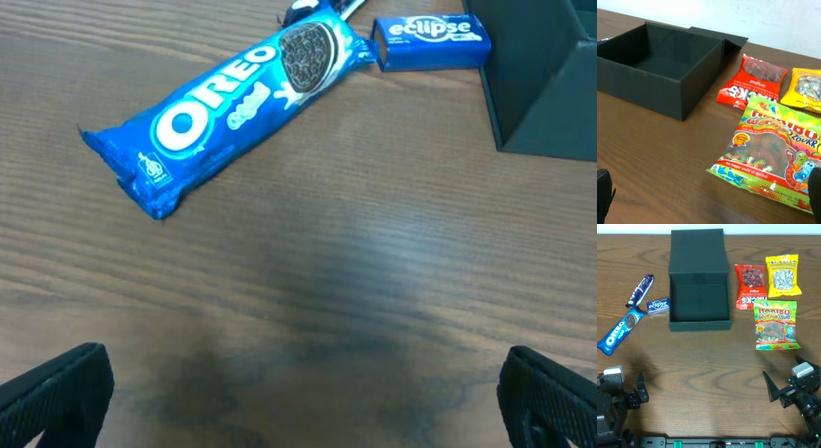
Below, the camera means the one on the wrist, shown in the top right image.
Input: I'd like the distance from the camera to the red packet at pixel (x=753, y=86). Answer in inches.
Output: Around 15.0 inches.
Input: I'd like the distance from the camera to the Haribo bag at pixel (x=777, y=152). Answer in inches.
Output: Around 10.8 inches.
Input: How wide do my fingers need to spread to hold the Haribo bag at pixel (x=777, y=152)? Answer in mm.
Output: Around 120 millimeters.
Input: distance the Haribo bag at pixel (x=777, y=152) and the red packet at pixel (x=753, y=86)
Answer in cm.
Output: Around 14.8 centimeters.
